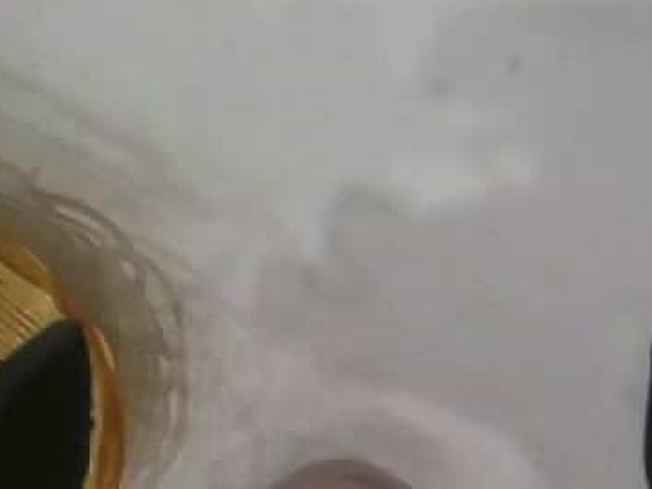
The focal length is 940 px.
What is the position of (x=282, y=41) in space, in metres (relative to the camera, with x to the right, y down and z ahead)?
(-0.012, -0.057, 0.260)

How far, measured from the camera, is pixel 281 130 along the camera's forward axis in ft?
0.86

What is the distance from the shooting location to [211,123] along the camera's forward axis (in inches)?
10.51

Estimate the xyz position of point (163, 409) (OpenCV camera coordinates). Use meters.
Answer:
(-0.046, 0.046, 0.277)

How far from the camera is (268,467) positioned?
27.0 centimetres

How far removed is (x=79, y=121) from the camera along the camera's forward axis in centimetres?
27.7

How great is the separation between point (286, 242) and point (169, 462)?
71 millimetres

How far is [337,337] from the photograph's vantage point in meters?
0.26

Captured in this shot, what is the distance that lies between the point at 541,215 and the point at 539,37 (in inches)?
1.86

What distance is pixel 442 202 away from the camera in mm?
252

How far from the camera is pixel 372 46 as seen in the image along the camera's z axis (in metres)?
0.25

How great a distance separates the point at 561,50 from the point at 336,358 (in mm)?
103

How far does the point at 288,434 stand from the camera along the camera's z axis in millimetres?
268

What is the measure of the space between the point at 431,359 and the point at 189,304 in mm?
70

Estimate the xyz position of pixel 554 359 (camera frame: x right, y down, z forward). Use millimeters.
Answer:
(60, 30, 248)

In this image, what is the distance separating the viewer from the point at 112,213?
276 mm

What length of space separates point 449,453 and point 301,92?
0.11 metres

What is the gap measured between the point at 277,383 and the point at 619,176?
0.11 meters
